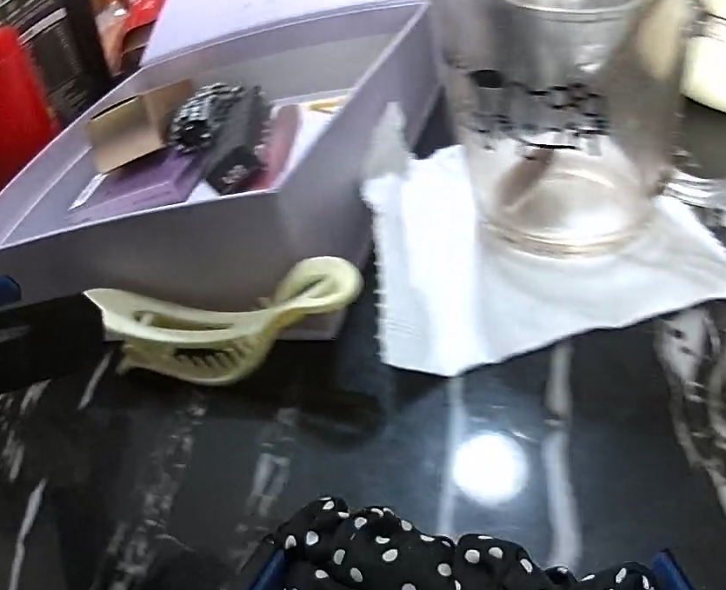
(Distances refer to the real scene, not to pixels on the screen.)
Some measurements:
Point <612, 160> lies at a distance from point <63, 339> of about 0.153 m.
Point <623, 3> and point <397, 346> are 0.112 m apart.
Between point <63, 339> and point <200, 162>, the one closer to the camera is point <63, 339>.
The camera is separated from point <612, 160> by 0.143 m.
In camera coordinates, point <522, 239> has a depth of 0.181 m.
